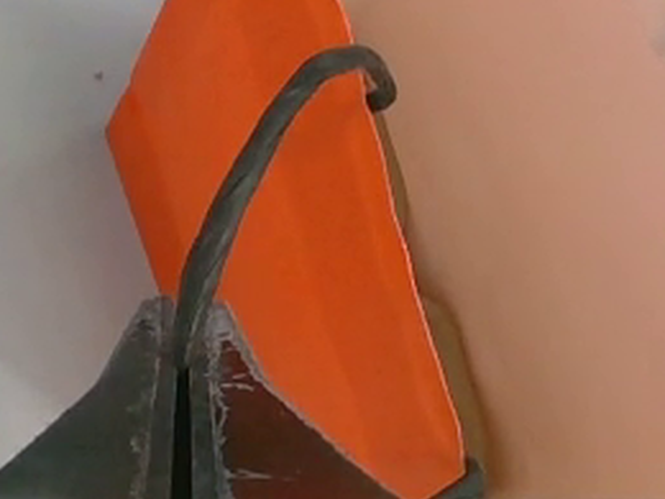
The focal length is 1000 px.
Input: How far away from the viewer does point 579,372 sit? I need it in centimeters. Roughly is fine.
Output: It's 36 cm away.
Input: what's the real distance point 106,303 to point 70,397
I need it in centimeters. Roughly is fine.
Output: About 4 cm apart.
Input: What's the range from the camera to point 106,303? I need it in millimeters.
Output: Depth: 435 mm.
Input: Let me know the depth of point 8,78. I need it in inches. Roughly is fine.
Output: Estimated at 17 in.
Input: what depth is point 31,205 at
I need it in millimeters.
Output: Maybe 429 mm.
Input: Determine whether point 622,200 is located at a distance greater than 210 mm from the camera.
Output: yes
